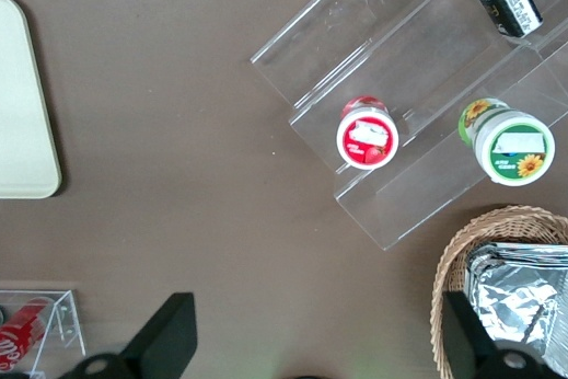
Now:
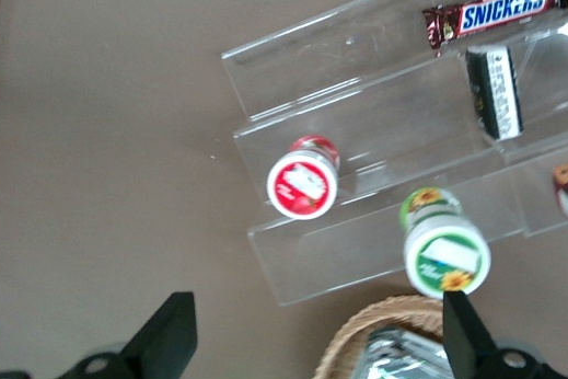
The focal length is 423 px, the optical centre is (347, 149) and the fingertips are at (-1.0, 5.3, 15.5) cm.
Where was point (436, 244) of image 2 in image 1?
[502, 139]
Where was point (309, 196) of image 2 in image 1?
[376, 145]
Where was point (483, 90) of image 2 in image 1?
out of view
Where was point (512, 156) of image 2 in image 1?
[540, 45]
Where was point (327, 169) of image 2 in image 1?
[383, 116]
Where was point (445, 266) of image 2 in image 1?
[517, 155]
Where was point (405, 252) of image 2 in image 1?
[478, 157]
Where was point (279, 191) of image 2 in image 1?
[350, 150]
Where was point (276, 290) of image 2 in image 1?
[376, 238]
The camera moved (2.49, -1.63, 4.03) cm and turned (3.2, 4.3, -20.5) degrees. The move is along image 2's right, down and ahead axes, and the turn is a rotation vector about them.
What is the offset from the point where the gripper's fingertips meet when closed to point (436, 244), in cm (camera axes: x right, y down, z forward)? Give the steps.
In image 1: (502, 139)
Lens distortion: small
With the camera's turn undone = (502, 139) rotated by (-3.2, -4.3, 20.5) degrees = (458, 210)
Disparity in y = 210 - 244 = -34 px
Pixels from centre = 210 - 149 = 61 px
Depth = (focal length * move down - pixels from centre * move ahead) / disparity = (423 * (-1.63) - 61 * 4.03) / (-34) = (-689.49 - 245.83) / (-34) = -935.32 / (-34) = 27.5 cm
Right of the camera = (x - centre x) * depth / focal length = (436 - 347) * 27.5 / 423 = 5.8 cm
Down from the camera = (y - centre y) * depth / focal length = (244 - 149) * 27.5 / 423 = 6.2 cm
From the fingertips = (right, down, depth) - fingertips = (5.8, 6.2, 27.5) - (-1.0, 5.3, 15.5) = (6.8, 0.9, 12.0) cm
Between the fingers? no
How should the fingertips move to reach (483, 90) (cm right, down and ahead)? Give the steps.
In image 1: out of view, so can't triangulate
Estimated depth ~ 34.5 cm
Right of the camera = (x - centre x) * depth / focal length = (483 - 347) * 34.5 / 423 = 11.1 cm
Down from the camera = (y - centre y) * depth / focal length = (90 - 149) * 34.5 / 423 = -4.8 cm
From the fingertips = (right, down, depth) - fingertips = (11.1, -4.8, 34.5) - (-1.0, 5.3, 15.5) = (12.1, -10.1, 19.0) cm
Between the fingers? no
